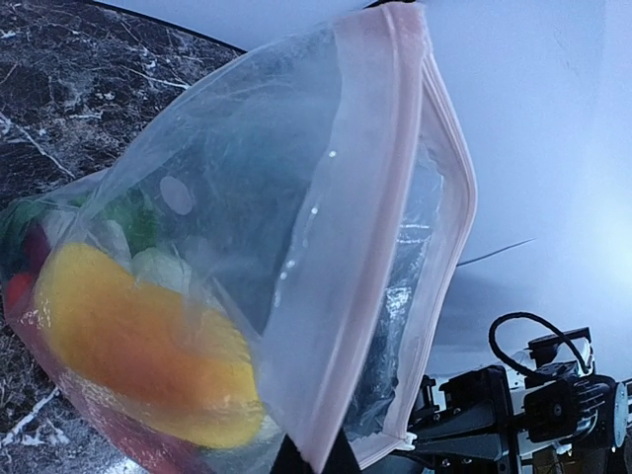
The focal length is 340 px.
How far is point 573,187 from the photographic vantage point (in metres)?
0.533

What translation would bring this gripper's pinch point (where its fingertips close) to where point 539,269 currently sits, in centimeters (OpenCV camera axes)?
(48.3, 1.0, 50.0)

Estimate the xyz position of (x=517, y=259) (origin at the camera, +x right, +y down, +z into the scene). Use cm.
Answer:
(43.9, 4.3, 61.4)

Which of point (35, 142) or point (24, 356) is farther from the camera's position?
point (35, 142)

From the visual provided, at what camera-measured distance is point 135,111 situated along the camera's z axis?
37.5cm

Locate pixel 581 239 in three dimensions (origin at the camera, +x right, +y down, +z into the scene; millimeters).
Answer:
(561, 2, 538)

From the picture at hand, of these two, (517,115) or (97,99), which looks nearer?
(97,99)

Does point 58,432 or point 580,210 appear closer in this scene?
point 58,432

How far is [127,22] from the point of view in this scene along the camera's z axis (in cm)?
39.0

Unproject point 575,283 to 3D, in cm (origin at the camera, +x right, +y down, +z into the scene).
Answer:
(56.4, 9.6, 55.5)

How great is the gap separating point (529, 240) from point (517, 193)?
0.101 metres

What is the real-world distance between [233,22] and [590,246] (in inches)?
33.39

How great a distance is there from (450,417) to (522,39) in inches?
28.58

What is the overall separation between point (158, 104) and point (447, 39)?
60.1 cm

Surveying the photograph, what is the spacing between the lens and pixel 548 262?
22.89 inches

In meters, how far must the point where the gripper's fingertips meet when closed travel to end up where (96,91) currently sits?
0.418

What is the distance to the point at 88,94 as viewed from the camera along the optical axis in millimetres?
318

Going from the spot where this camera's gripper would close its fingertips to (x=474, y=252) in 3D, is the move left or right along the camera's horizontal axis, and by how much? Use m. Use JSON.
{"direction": "right", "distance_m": 0.351}

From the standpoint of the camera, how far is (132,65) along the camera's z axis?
38.5 cm

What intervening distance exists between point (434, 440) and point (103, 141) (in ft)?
1.376

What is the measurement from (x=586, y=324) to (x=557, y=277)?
13.7 centimetres

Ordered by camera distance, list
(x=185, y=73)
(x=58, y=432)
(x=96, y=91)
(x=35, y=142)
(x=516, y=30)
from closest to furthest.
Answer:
(x=58, y=432) → (x=35, y=142) → (x=96, y=91) → (x=185, y=73) → (x=516, y=30)

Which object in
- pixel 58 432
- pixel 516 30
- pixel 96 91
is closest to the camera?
pixel 58 432

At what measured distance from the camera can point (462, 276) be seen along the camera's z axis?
678 mm

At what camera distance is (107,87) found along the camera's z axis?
0.342 m

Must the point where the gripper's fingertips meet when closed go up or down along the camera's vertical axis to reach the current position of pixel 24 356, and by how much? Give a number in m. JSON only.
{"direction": "down", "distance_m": 0.044}

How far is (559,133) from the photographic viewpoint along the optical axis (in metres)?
0.530
